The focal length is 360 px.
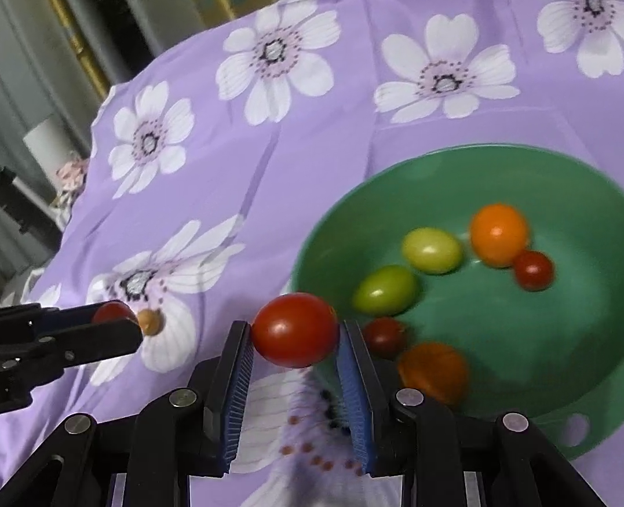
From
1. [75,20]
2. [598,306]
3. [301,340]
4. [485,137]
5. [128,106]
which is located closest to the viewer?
[301,340]

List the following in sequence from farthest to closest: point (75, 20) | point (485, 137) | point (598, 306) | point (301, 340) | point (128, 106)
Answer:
point (75, 20), point (128, 106), point (485, 137), point (598, 306), point (301, 340)

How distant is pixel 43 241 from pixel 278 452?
161.0 cm

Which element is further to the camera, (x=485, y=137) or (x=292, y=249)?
(x=485, y=137)

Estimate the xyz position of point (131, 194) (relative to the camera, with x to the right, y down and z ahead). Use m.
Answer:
(-0.355, -0.113, 0.633)

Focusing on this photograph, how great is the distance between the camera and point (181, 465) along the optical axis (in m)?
0.061

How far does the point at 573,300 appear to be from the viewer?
7.43 inches

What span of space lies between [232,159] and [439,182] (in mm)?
396

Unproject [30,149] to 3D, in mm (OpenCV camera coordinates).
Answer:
(-1040, -378, 976)

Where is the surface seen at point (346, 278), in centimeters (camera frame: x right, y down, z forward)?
(2.3, 1.7, 24.3)

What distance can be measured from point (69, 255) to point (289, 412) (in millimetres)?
568

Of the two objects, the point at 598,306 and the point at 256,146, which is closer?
the point at 598,306

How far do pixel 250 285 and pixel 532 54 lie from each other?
55.4 centimetres

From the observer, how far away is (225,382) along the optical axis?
3.35 inches

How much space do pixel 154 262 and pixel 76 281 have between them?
18.5 centimetres

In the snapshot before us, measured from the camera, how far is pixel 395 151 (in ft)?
1.300

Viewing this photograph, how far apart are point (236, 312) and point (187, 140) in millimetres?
476

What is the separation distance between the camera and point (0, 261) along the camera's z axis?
1724 mm

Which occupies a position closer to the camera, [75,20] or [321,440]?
[321,440]

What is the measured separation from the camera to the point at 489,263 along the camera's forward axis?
0.232 metres

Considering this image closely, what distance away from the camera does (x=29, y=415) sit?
283mm

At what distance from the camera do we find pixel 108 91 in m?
1.017

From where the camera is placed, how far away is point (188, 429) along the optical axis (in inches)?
2.83
